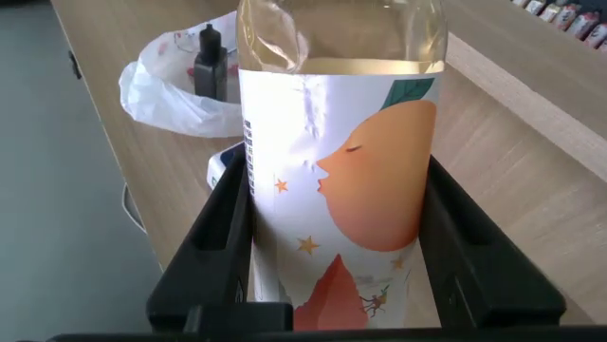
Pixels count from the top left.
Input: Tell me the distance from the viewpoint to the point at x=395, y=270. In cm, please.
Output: 10 centimetres
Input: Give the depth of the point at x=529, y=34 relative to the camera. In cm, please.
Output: 31 centimetres
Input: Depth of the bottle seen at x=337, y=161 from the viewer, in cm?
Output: 9 centimetres
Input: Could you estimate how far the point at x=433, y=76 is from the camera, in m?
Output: 0.08 metres
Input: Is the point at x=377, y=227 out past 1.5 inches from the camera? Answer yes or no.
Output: yes
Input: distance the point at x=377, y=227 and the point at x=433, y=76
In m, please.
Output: 0.05 metres
